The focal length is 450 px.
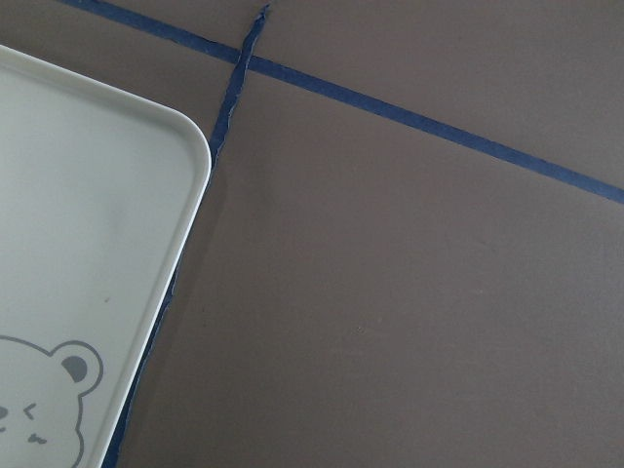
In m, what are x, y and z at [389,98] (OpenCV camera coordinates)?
(0.052, -0.094, 0.308)

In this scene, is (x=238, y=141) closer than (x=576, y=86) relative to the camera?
Yes

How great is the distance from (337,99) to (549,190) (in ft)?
0.532

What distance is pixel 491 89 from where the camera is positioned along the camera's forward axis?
1.036 feet

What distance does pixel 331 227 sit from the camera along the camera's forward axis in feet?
0.998

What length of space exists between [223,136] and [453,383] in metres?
0.229

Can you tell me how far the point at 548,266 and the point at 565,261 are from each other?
13 mm

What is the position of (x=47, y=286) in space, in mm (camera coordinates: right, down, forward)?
(-166, 31, 283)

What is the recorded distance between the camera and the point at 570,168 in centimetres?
32.2

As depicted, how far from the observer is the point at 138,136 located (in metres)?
0.288

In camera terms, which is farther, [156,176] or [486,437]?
[486,437]

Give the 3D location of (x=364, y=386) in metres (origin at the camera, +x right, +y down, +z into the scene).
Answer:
(0.035, 0.101, 0.306)

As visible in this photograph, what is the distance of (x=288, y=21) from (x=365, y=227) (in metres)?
0.146

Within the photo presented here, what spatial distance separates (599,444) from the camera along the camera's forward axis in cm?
32.3

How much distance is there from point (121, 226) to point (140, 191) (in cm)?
2.5

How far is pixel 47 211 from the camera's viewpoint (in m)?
0.283

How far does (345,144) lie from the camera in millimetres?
305

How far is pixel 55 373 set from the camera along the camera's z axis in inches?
11.13

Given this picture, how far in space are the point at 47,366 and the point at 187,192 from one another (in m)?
0.139

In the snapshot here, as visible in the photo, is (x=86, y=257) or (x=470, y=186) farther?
(x=470, y=186)

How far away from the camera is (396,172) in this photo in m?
0.309
